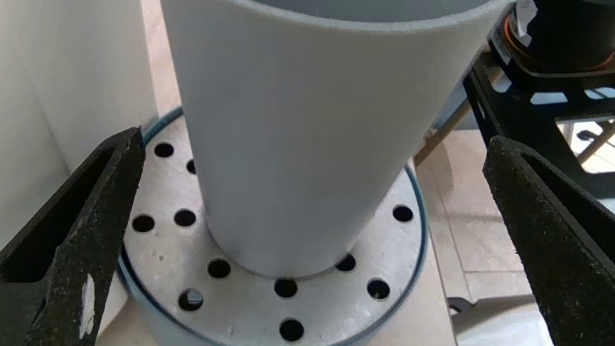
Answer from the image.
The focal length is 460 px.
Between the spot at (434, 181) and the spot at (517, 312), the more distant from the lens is the spot at (434, 181).
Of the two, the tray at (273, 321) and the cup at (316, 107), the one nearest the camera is the cup.
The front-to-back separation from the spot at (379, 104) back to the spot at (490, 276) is 1.067 m.
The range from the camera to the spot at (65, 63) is 0.106 m.
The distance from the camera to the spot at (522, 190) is 0.103 m.
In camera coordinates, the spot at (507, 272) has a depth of 1.165 m.
